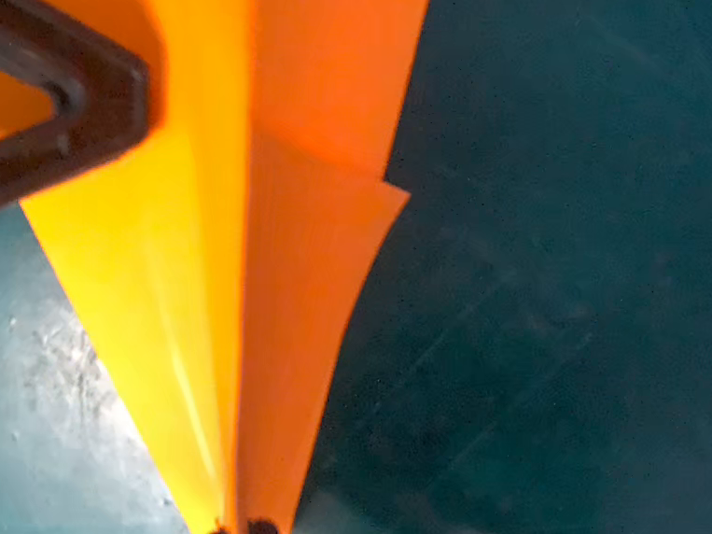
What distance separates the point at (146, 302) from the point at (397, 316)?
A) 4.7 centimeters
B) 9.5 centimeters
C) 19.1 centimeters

A) 4.7 centimeters

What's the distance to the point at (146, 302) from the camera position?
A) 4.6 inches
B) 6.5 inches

A) 4.6 inches

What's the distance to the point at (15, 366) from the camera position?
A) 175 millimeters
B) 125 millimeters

B) 125 millimeters

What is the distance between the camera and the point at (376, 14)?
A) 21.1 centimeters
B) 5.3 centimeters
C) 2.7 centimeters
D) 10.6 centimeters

D) 10.6 centimeters

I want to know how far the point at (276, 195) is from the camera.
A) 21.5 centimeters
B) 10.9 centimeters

B) 10.9 centimeters

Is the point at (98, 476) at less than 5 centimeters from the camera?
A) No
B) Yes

A) No

